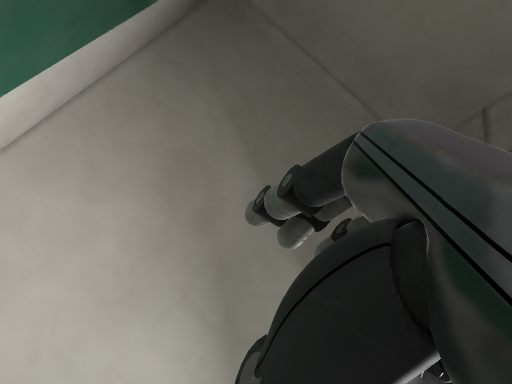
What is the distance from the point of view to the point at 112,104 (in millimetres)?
3253

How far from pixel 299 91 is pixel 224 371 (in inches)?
129.39

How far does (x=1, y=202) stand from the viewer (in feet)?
8.020

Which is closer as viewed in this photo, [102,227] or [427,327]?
[427,327]

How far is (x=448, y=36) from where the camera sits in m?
4.695

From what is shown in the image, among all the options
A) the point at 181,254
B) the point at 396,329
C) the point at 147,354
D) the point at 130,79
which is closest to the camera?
the point at 396,329

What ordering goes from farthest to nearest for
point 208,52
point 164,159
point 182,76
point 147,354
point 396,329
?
point 208,52, point 182,76, point 164,159, point 147,354, point 396,329

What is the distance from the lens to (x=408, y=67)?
5.067 metres

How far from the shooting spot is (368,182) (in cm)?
10.1

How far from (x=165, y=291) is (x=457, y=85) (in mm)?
4265

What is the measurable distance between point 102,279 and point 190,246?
0.675 m

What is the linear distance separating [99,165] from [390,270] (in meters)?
3.075

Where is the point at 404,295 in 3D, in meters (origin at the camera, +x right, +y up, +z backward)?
(0.026, -0.018, -0.073)

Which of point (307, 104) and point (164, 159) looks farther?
point (307, 104)

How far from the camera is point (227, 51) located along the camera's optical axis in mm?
4460

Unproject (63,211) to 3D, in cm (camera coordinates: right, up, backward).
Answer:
(-122.3, -12.4, -262.3)

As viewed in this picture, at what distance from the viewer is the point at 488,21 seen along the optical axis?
4.467 meters

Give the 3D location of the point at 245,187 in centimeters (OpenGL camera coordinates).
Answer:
(-9.2, 3.9, -361.3)

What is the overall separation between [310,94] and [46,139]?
10.224 feet

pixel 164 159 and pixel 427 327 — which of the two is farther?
pixel 164 159

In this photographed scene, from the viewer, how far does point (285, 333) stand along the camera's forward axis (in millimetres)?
86

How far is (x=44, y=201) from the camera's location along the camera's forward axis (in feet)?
8.489

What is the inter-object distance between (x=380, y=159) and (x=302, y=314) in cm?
4.2
